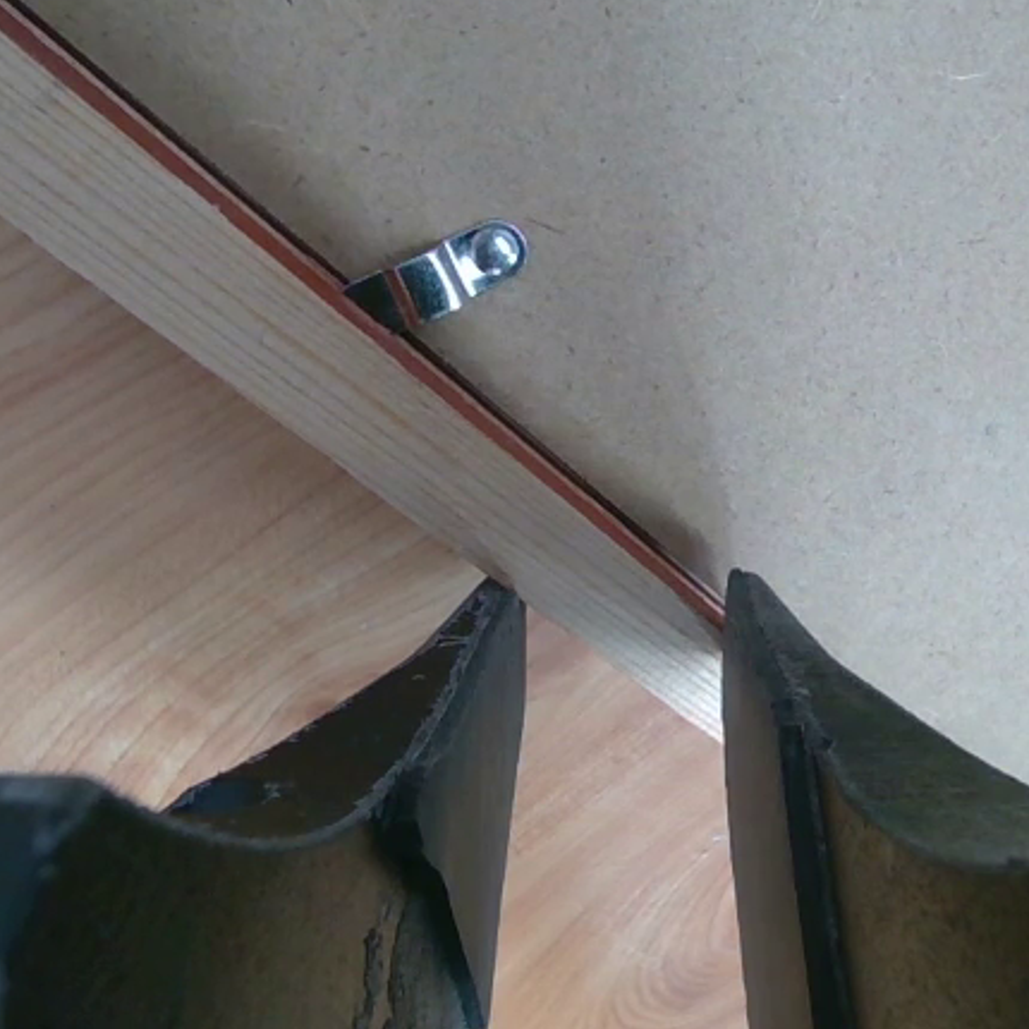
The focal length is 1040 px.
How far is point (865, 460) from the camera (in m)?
0.160
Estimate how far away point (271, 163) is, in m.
0.118
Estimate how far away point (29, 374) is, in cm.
12.4
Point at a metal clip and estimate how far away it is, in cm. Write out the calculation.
Pixel: (412, 293)
Edges: (369, 312), (525, 240)
Size in the image = √((525 - 369)² + (312 - 240)²) = 172 px
Real size ≈ 2.1 cm
Depth = focal length · real size / size in the image = 1040 · 2.1 / 172 = 12.7 cm
